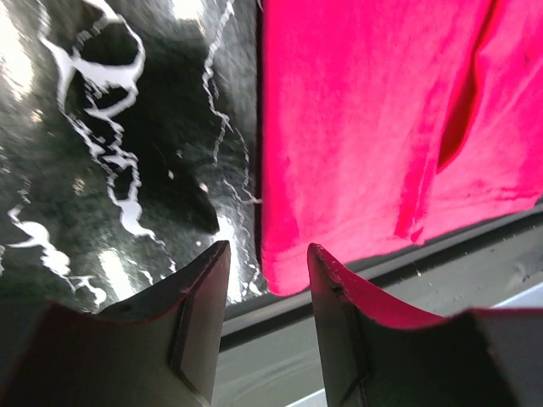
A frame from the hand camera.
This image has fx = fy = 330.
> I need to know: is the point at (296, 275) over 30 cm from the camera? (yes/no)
No
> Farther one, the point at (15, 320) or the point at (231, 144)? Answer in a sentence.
From the camera's viewpoint, the farther of the point at (15, 320) and the point at (231, 144) is the point at (231, 144).
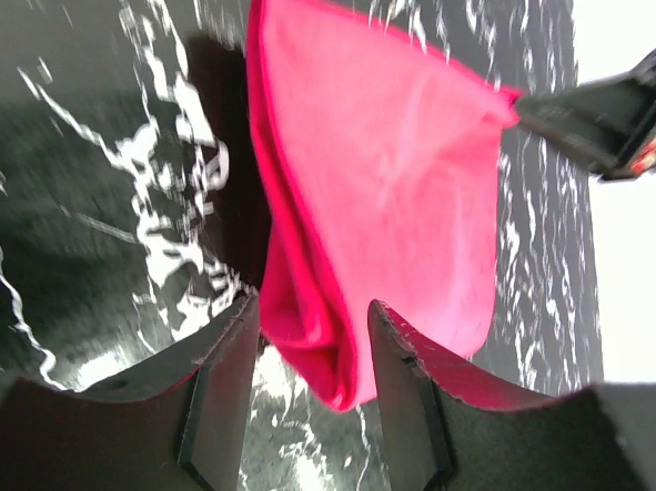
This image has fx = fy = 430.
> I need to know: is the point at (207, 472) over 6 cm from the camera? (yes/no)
Yes
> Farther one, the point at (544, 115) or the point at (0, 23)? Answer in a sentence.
From the camera's viewpoint, the farther of the point at (544, 115) and the point at (0, 23) is the point at (544, 115).
